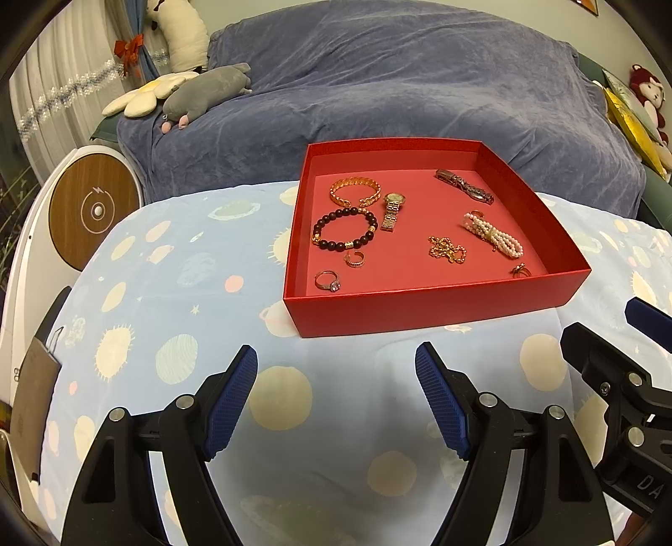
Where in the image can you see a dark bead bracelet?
(345,229)

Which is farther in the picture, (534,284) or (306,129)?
(306,129)

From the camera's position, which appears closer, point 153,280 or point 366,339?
point 366,339

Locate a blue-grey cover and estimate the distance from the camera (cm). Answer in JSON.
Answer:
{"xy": [399, 84], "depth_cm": 70.3}

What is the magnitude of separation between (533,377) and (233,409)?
19.3 cm

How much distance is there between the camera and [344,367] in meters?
0.170

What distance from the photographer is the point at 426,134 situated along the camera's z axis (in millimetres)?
620

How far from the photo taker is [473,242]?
23.1 cm

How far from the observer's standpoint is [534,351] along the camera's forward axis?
0.155m

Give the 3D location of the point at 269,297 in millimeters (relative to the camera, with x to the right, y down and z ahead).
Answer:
(-58, 13, 214)

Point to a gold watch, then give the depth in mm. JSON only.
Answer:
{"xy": [393, 210], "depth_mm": 254}

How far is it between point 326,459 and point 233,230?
250mm

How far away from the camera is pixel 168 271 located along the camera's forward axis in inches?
9.85

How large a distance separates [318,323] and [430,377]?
0.298ft

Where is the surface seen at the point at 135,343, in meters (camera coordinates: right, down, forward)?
(-0.200, 0.061, 0.194)

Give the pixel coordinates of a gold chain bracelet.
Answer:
(355,189)

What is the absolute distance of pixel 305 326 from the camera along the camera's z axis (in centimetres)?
17.2

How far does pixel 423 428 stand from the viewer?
138mm

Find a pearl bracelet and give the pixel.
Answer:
(496,235)

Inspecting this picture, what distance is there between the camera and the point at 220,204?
1.063 ft

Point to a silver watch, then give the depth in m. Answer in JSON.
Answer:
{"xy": [464, 187], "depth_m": 0.281}

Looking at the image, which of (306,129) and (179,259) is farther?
(306,129)

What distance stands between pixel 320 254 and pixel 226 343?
4.47 inches
